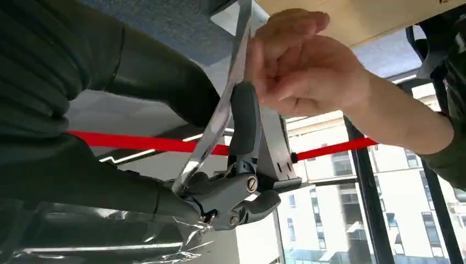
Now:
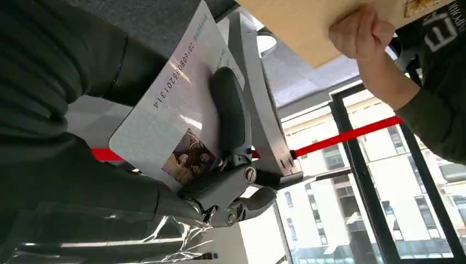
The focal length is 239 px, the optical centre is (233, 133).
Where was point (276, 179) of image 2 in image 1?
[270, 183]
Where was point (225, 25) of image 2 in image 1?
[235, 10]
